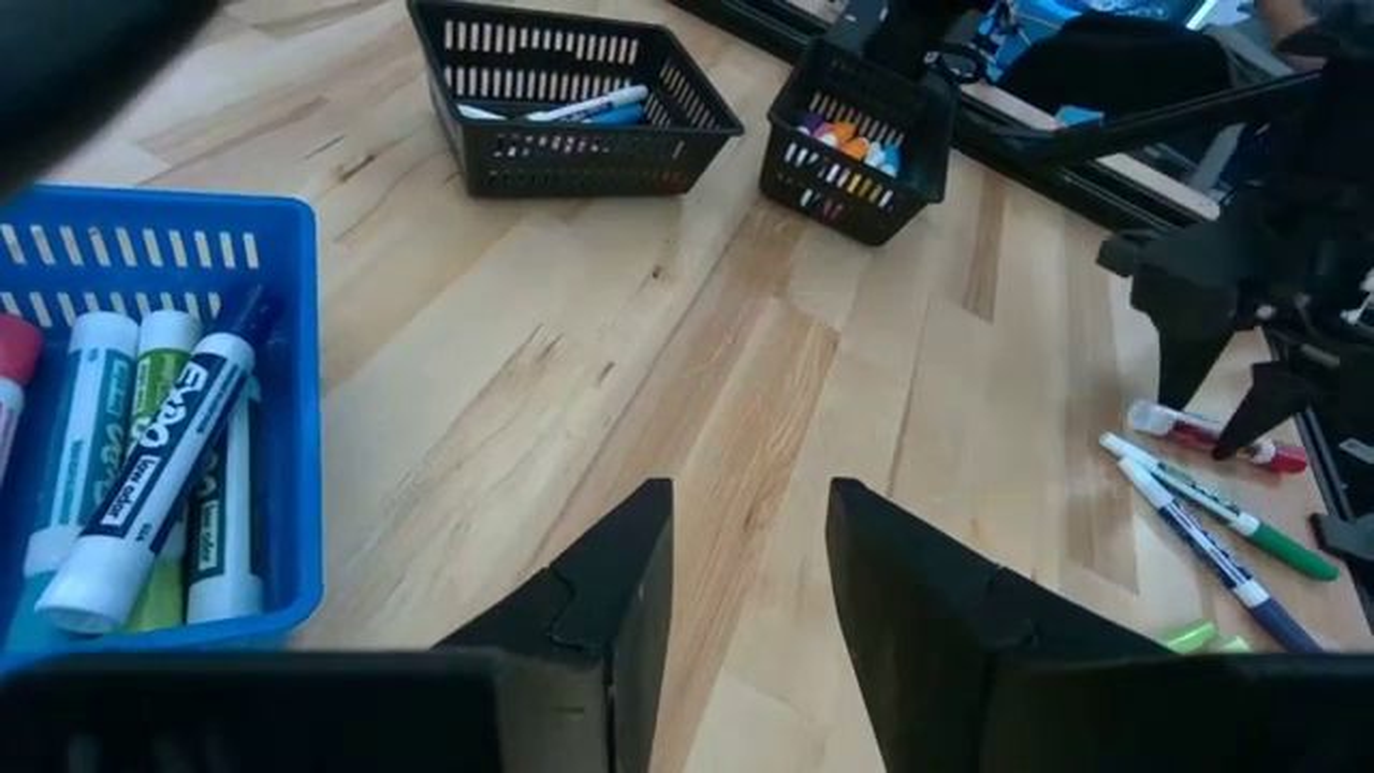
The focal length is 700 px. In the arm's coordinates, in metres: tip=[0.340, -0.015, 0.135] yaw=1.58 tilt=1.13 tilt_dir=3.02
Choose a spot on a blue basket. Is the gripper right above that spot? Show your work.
Blue basket: pixel (136, 254)
Going straight down, the gripper lands at: (594, 772)
Offset right in the picture ≈ -0.178 m
Offset up in the picture ≈ 0.130 m
Picture right, in the arm's axes = (cos(yaw), sin(yaw)) = (cos(1.58), sin(1.58)) = (-0.009, 1.000)
Picture up, in the arm's axes = (-sin(yaw), cos(yaw)) = (-1.000, -0.009)
Move = offset right × picture right + offset up × picture up = -0.178 × (-0.009, 1.000) + 0.130 × (-1.000, -0.009) = (-0.128, -0.179) m
Target = tip + move = (0.340, -0.015) + (-0.128, -0.179) = (0.212, -0.194) m
Length of the move = √((-0.128)² + (-0.179)²) = 0.220 m
Lined up (within 0.02 m)? 0.220 ≥ 0.02, so no
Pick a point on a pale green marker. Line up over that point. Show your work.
Pale green marker: pixel (168, 331)
Going straight down, the gripper lands at: (594, 772)
Offset right in the picture ≈ -0.166 m
Offset up in the picture ≈ 0.116 m
Picture right, in the arm's axes = (cos(yaw), sin(yaw)) = (cos(1.58), sin(1.58)) = (-0.009, 1.000)
Picture up, in the arm's axes = (-sin(yaw), cos(yaw)) = (-1.000, -0.009)
Move = offset right × picture right + offset up × picture up = -0.166 × (-0.009, 1.000) + 0.116 × (-1.000, -0.009) = (-0.115, -0.167) m
Target = tip + move = (0.340, -0.015) + (-0.115, -0.167) = (0.225, -0.182) m
Length of the move = √((-0.115)² + (-0.167)²) = 0.203 m
Lined up already (within 0.02 m)? 0.203 ≥ 0.02, so no
